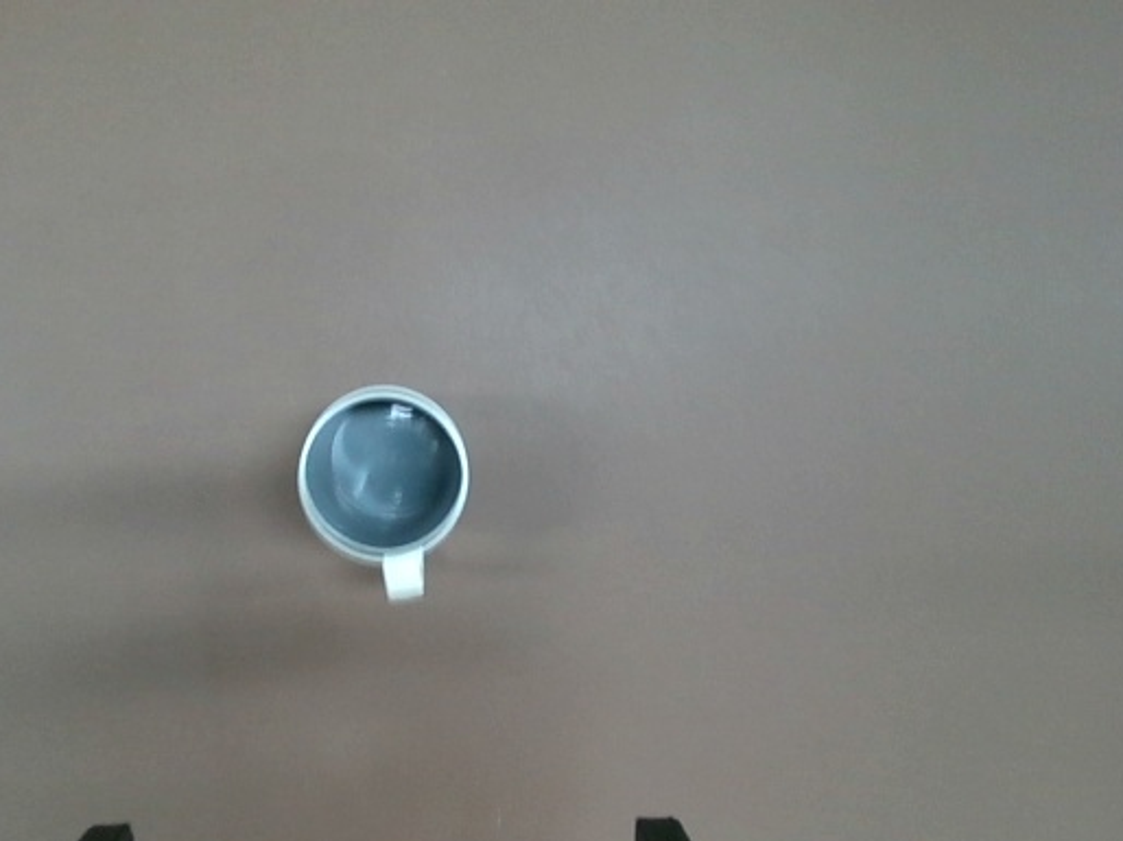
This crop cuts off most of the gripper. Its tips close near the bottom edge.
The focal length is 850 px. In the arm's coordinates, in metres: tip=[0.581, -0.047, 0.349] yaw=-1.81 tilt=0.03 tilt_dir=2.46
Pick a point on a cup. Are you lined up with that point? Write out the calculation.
Cup: pixel (385, 470)
Where the gripper would land: (427, 541)
Gap right in the image ≈ -0.023 m
Gap up in the image ≈ 0.044 m
Image right, in the arm's axes = (cos(yaw), sin(yaw)) = (cos(-1.81), sin(-1.81)) = (-0.237, -0.972)
Image up, in the arm's axes = (-sin(yaw), cos(yaw)) = (0.972, -0.237)
Move = gap right * image right + gap up * image up = -0.023 * (-0.237, -0.972) + 0.044 * (0.972, -0.237) = (0.048, 0.012) m
New position = tip + move = (0.581, -0.047) + (0.048, 0.012) = (0.629, -0.035) m
Distance to move = sqrt(0.048^2 + 0.012^2) = 0.049 m
Lined up (within 0.02 m)? 0.049 >= 0.02, so no
